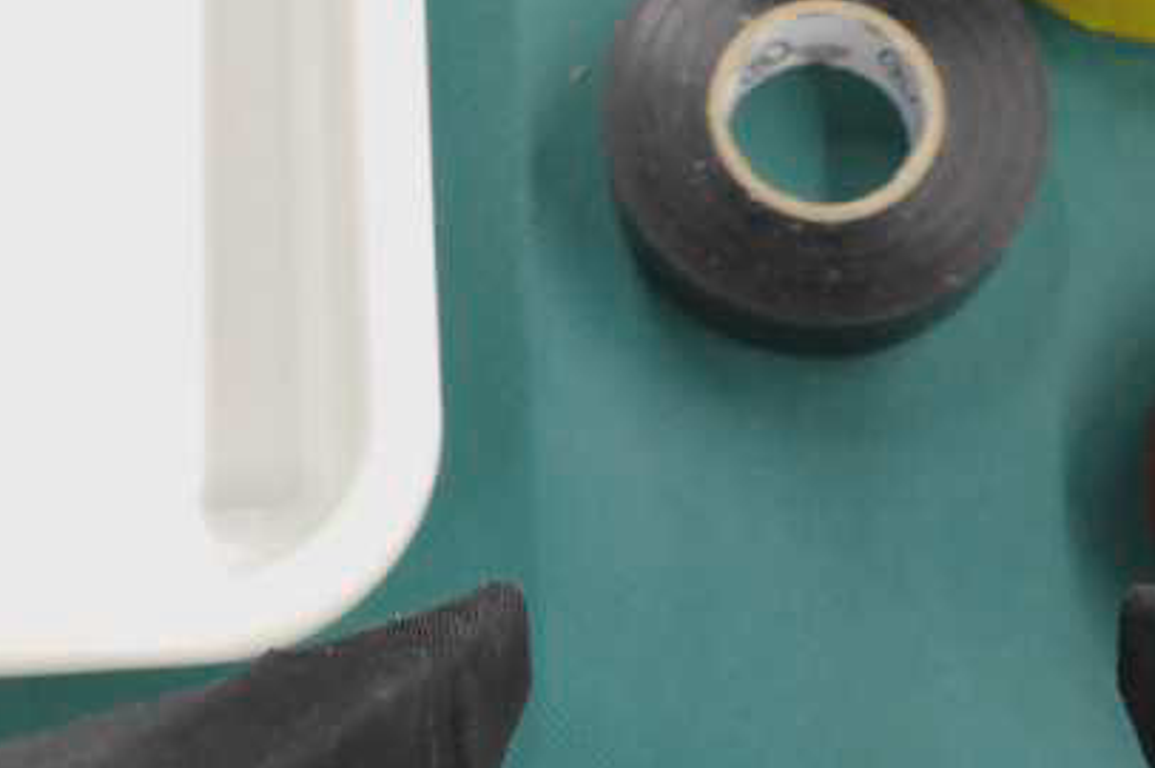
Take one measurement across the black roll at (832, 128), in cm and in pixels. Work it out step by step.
Physical size ≈ 6.8 cm
Endpoints: (607, 128), (1045, 128)
Apparent size = 1045 − 607 = 438 px
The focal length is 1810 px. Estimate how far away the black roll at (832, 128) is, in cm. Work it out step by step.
Distance = focal length × physical size / apparent size = 1810 × 6.8 / 438 = 28.1 cm
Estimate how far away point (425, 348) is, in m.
0.248
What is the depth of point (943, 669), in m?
0.285
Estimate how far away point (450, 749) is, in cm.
14.9
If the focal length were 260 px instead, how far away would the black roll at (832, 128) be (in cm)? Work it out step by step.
Distance = focal length × physical size / apparent size = 260 × 6.8 / 438 = 4.0 cm
